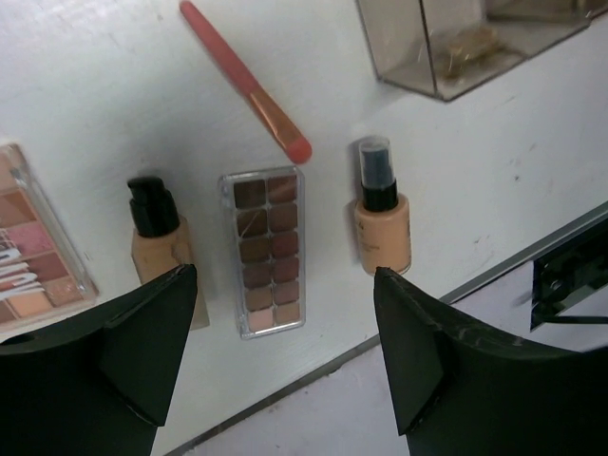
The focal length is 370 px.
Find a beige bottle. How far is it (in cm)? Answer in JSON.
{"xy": [383, 209], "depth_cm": 24.2}
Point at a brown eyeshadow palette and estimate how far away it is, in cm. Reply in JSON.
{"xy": [262, 199], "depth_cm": 23.6}
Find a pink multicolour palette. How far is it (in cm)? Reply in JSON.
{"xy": [45, 280], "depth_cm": 21.4}
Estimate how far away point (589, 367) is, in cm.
4.1
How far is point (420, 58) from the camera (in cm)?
21.9
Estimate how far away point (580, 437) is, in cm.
4.4
